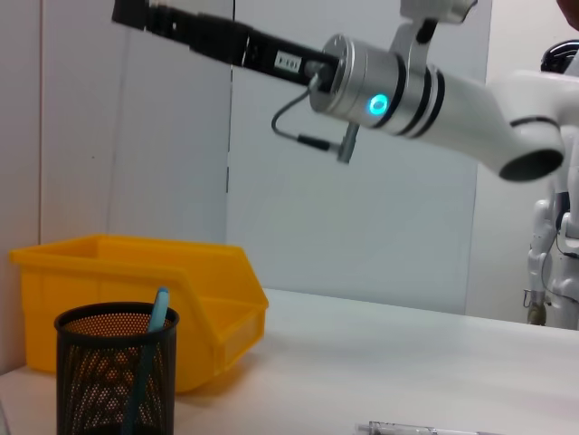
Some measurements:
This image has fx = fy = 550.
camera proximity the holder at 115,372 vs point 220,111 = The holder at 115,372
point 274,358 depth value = 608 mm
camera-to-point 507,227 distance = 2462 mm
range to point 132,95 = 689 mm
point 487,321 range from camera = 800 mm
